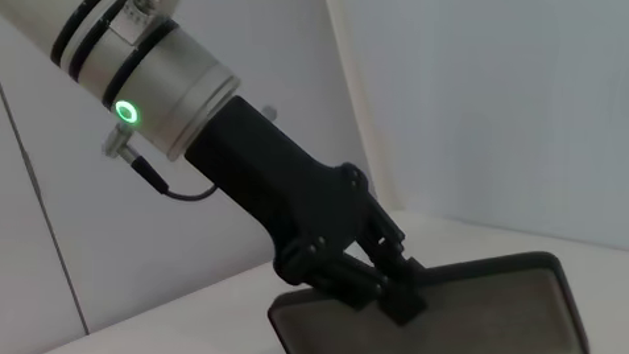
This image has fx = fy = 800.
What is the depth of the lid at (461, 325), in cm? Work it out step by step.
Real size: about 16.9 cm
Edge pixels: (286, 346), (576, 312)
Apparent size = sqrt((576 - 286)^2 + (346 - 312)^2) = 292 px
Depth = focal length * real size / apparent size = 800 * 16.9 / 292 = 46.3 cm
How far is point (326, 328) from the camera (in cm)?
48.4
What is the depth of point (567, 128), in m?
0.662
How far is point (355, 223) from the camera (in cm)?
41.9
